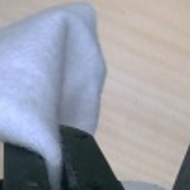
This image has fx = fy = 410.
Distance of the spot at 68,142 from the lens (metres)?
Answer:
0.103 metres from the camera.
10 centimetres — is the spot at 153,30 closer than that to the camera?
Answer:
no
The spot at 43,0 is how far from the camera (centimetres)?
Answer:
Estimated at 33.5 centimetres.
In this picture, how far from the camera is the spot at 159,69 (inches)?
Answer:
I'd say 13.3 inches.
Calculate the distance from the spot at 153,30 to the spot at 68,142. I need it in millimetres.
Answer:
approx 256 millimetres
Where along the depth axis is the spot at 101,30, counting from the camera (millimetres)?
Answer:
It's about 337 millimetres away.
